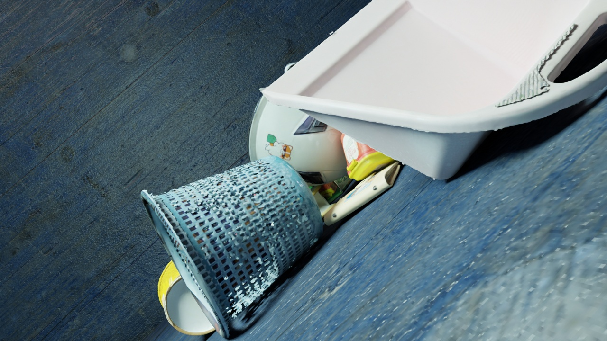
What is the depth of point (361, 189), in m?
0.606
